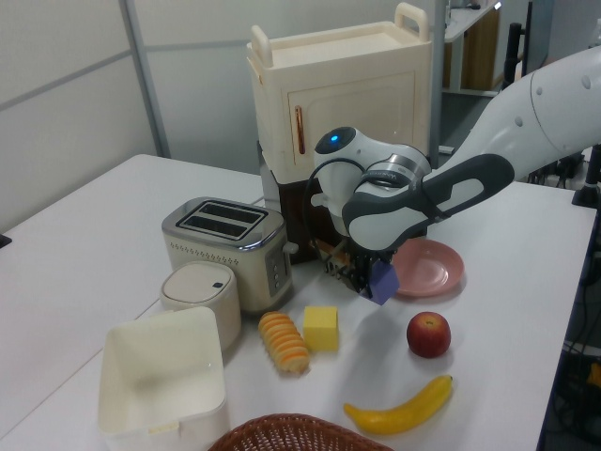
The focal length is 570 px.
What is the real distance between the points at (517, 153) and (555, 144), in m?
0.042
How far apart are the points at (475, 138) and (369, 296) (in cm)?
45.9
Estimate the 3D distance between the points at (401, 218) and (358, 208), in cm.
6.3
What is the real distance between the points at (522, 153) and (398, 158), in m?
0.206
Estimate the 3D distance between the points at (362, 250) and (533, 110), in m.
0.409
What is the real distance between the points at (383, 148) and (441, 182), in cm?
16.1
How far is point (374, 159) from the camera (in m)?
0.854
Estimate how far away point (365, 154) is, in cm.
85.5
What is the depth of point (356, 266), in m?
1.021
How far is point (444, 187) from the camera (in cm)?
71.9
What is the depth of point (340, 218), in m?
0.940
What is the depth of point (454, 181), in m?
0.710
